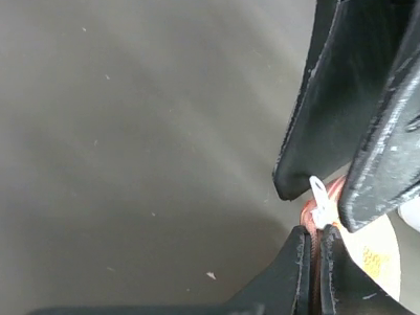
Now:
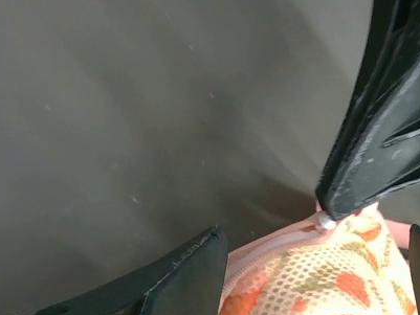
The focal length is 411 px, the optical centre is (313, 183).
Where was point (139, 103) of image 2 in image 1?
[18, 83]
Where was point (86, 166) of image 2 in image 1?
out of view
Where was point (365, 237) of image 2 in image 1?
moved
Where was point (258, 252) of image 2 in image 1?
moved
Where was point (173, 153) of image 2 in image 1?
[57, 133]
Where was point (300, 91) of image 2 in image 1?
[213, 76]
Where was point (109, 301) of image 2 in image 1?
on the gripper
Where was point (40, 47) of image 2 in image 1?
out of view
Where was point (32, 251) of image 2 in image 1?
out of view
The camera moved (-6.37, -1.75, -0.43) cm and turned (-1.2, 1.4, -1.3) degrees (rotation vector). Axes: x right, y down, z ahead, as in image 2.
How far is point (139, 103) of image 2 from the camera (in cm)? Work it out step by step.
In image 1: (18, 83)
Lens distortion: too large to triangulate
Estimated depth ≈ 19.9 cm
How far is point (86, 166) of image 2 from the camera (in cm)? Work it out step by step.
In image 1: out of view, so can't triangulate
Estimated depth ≈ 17.8 cm
